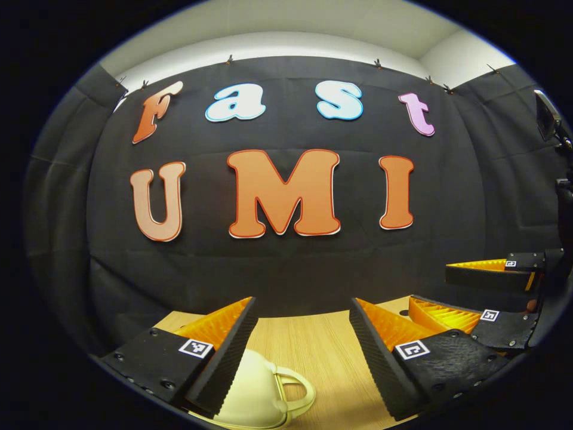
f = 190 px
Q1. Compute the depth of the wooden table at <318, 352> in camera coordinates.
A1. 44.8 centimetres

Q2. Estimate how far from the lens pixel <422, 260> is.
A2. 66.4 centimetres

Q3. Depth estimate for pixel <242, 217>, please.
A3. 62.3 centimetres

Q4. If I'm looking through this camera, how far away is pixel <195, 95>?
A4. 59.7 centimetres

Q5. Would pixel <379, 113> be more than 30 centimetres from the camera in this shot?
A5. Yes

Q6. How far back from the lens is pixel <338, 79>?
A6. 61.0 centimetres

Q7. How far from pixel <379, 113> is the wooden table at <318, 352>?
A7. 104.6 centimetres

